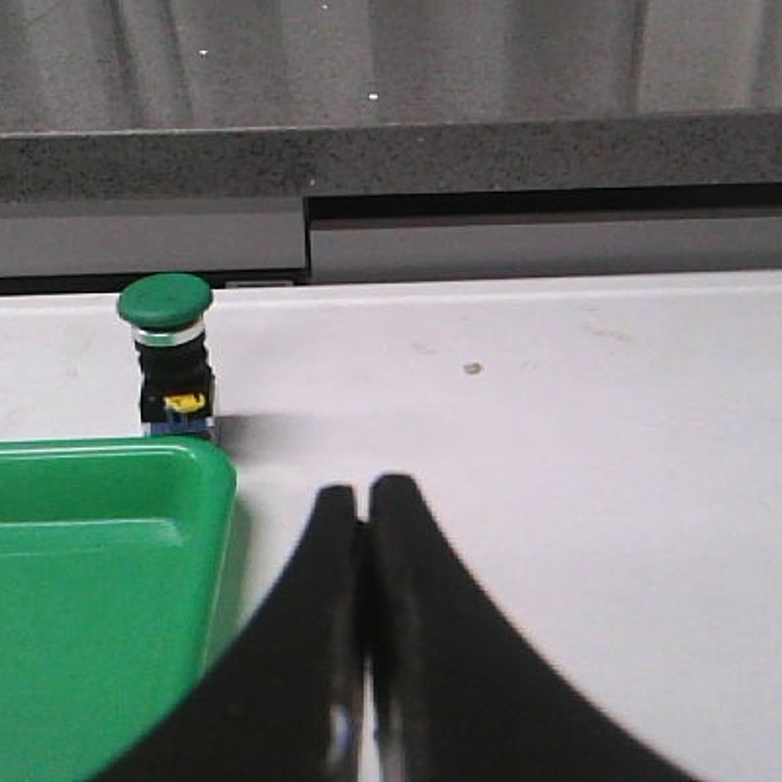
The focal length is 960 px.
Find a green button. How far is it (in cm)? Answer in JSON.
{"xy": [165, 302], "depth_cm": 38.9}
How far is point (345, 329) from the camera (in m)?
0.517
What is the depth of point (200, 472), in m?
0.376
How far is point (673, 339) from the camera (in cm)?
49.6
